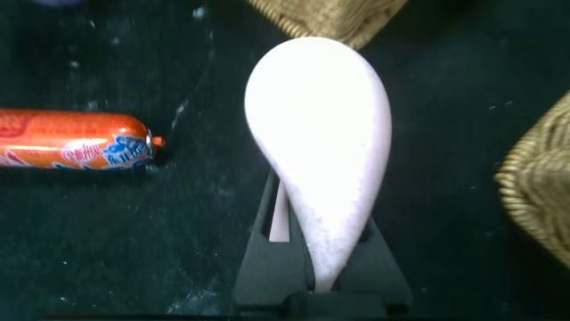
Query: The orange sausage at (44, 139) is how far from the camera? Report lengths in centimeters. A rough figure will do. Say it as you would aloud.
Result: Thirteen centimetres.
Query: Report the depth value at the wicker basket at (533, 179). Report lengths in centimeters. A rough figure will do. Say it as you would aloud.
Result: Twelve centimetres.
